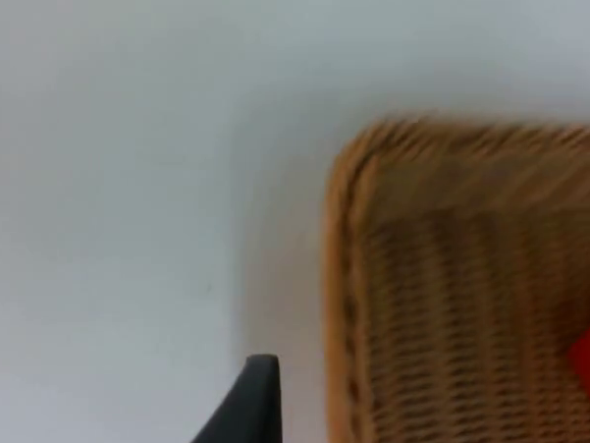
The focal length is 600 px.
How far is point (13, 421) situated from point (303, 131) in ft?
0.567

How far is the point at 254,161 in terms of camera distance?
27.6cm

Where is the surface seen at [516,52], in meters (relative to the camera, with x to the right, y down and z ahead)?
(0.122, -0.093, 0.335)

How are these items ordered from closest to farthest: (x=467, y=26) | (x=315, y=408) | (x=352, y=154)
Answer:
1. (x=352, y=154)
2. (x=315, y=408)
3. (x=467, y=26)

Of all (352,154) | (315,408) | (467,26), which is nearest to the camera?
(352,154)

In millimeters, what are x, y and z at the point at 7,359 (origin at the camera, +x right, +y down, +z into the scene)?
(-112, 54, 236)

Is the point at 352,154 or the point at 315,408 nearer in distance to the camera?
the point at 352,154

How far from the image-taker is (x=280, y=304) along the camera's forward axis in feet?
0.910

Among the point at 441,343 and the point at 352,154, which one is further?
the point at 441,343

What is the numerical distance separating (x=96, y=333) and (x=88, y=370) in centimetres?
1.5

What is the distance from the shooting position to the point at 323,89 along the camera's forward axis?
0.289m

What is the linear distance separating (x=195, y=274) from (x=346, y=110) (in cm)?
10.7

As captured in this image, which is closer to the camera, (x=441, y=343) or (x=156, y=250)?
(x=156, y=250)

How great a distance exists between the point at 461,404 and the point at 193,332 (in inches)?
5.36

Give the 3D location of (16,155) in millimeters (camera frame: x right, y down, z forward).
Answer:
(-109, -26, 239)

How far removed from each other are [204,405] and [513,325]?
0.536 ft

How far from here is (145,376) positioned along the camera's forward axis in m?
0.255

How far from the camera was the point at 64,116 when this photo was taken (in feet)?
0.806

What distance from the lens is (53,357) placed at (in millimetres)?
242

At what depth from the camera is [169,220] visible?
0.855 ft

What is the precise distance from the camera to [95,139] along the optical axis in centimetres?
25.0

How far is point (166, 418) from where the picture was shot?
257 mm

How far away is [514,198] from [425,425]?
125mm
